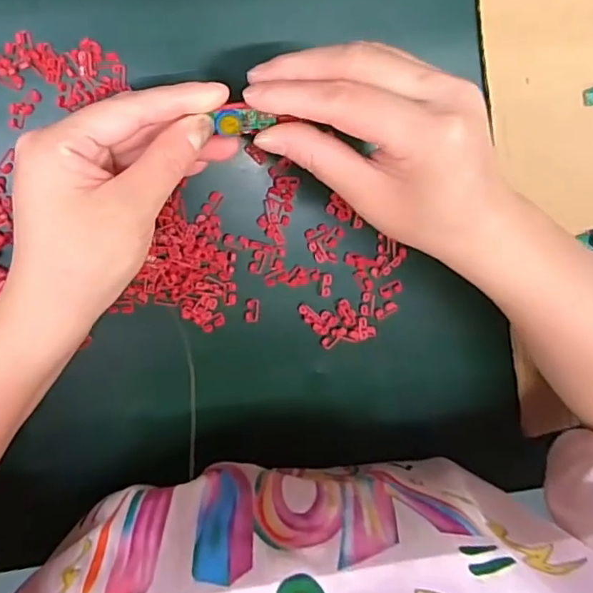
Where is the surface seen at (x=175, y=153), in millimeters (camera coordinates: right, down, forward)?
(-52, -62, 226)

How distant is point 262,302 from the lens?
1.176ft

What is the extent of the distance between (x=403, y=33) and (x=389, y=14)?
15 mm

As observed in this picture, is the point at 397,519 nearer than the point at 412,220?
No

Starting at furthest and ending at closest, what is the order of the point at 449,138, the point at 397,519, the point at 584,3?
1. the point at 584,3
2. the point at 397,519
3. the point at 449,138

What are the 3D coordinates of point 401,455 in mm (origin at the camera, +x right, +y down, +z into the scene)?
(67, 103, 412)

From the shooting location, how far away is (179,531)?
26.1 cm

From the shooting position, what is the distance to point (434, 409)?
16.05 inches

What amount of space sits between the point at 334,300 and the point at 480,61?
0.578 ft

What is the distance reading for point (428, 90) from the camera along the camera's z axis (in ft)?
0.73

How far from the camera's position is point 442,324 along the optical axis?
389 millimetres

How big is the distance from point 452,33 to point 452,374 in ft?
0.73

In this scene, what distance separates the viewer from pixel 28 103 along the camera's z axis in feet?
0.94

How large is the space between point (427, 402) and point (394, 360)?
0.126 feet

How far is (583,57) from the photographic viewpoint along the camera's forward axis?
1.175ft

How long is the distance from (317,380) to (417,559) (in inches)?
5.87

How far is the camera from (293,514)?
0.907 ft

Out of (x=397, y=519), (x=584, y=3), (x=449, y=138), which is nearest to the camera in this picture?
(x=449, y=138)

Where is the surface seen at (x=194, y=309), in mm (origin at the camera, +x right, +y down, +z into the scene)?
(-65, 6, 347)

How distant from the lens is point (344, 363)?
1.278 ft

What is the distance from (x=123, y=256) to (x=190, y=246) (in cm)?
11.2

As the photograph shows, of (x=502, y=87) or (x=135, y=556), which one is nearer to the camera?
(x=135, y=556)

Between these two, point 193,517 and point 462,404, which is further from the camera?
point 462,404
